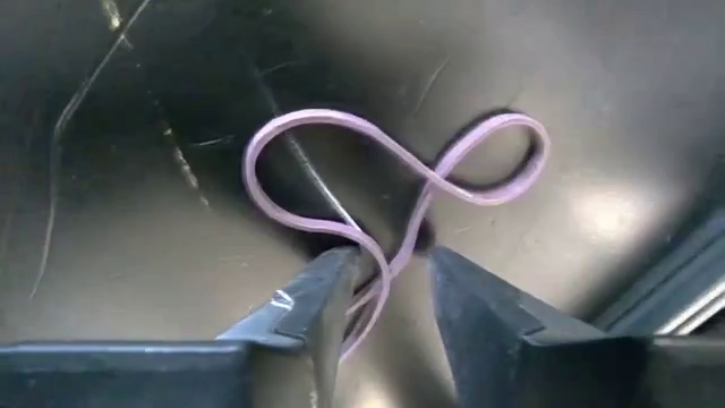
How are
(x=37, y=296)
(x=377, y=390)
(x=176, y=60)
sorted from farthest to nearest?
(x=377, y=390)
(x=37, y=296)
(x=176, y=60)

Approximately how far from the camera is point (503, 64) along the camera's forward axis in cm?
8.5

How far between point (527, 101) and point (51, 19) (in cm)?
10.1

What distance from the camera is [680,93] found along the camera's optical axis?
0.341 ft

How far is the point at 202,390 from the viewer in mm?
35

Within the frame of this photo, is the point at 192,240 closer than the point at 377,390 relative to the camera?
Yes

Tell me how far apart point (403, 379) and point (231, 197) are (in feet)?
0.355

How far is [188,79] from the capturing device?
74mm

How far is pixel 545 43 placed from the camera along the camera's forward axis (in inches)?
3.40

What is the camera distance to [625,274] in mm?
147

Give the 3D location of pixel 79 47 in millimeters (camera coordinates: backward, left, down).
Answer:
(-66, 51, -28)

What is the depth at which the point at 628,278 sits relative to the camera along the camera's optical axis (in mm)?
148

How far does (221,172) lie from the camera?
8.5cm

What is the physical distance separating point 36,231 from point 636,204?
17.4 cm

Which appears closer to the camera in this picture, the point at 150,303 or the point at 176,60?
the point at 176,60

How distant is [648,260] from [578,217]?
0.049 metres

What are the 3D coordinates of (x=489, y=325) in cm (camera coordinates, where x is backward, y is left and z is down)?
(-7.0, -2.4, 2.3)

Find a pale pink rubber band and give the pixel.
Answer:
[392, 180]
